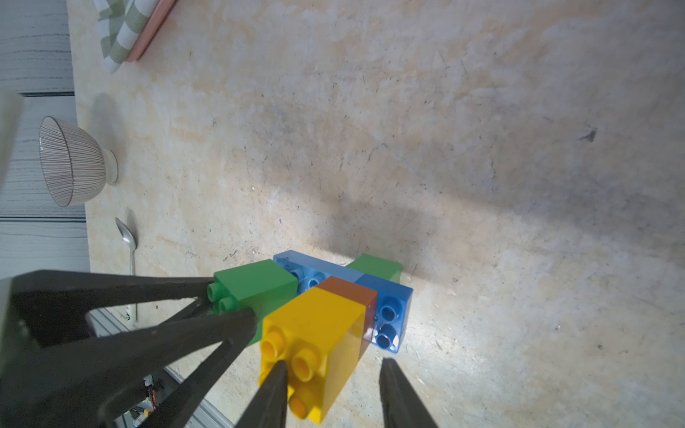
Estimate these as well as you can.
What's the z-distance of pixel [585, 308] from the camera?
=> Close to 14.1 cm.
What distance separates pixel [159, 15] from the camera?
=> The camera is 26.4 cm from pixel [159, 15].
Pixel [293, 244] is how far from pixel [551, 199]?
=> My estimate is 19.9 cm.
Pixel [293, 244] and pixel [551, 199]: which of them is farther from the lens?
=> Pixel [293, 244], I'd say.
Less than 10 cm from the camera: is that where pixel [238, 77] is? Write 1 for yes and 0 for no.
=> 0
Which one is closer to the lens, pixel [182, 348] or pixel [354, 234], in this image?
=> Pixel [182, 348], it seems.
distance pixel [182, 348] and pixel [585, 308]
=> My estimate is 21.1 cm.
